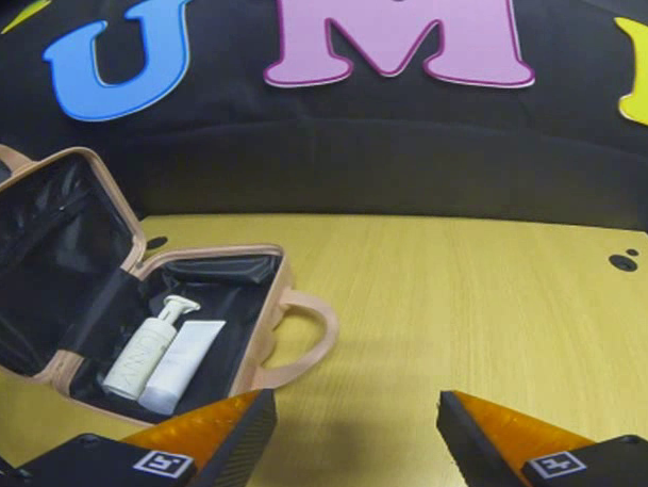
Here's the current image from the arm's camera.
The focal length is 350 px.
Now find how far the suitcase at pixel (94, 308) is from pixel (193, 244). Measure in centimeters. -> 26.7 cm or so.
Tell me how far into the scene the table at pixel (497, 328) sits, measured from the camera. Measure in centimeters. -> The depth is 35.3 cm.
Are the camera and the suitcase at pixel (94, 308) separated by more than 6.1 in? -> yes
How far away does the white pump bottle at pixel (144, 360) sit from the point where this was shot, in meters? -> 0.349 m, roughly.
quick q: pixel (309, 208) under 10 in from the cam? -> no
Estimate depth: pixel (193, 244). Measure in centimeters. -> About 61.7 cm.
